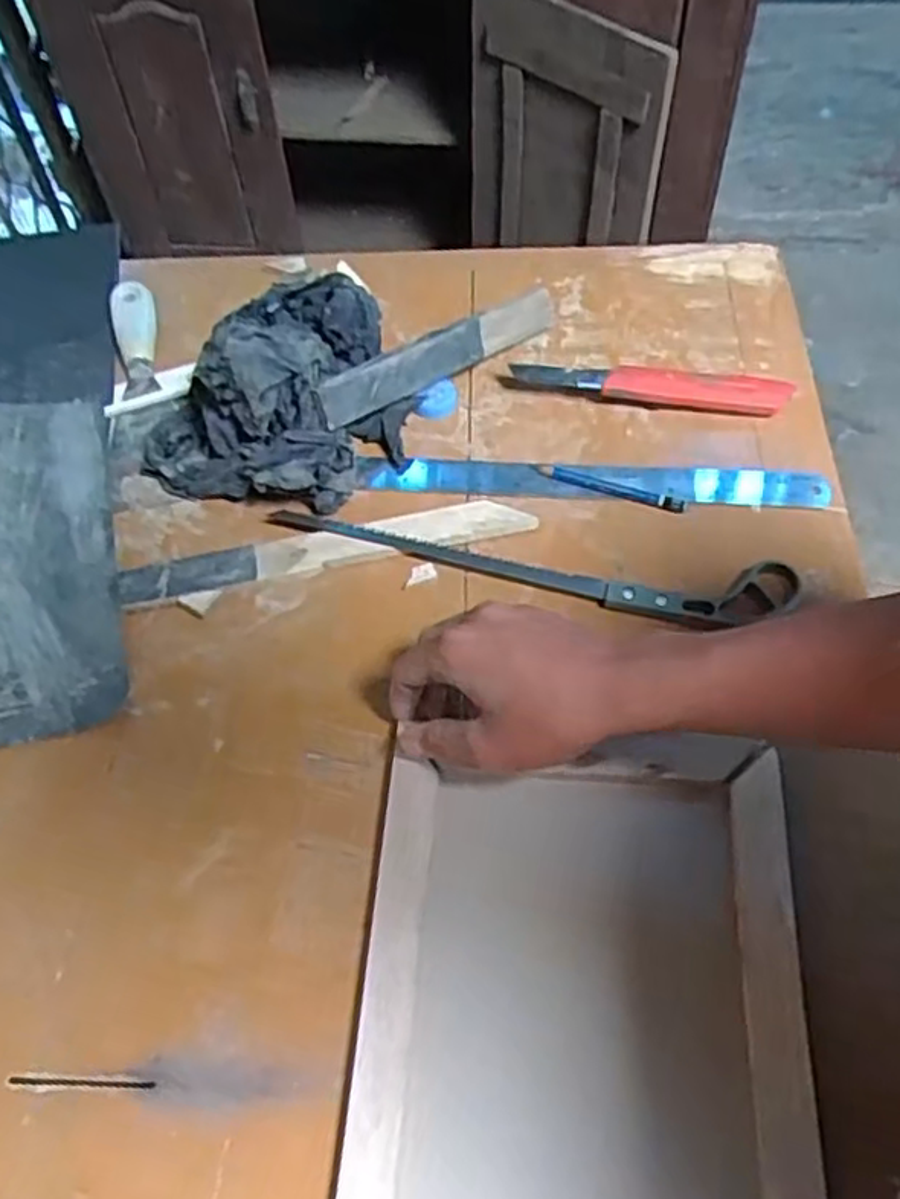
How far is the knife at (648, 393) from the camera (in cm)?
64.3
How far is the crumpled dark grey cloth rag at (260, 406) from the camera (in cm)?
60.5
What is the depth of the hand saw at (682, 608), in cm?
57.4
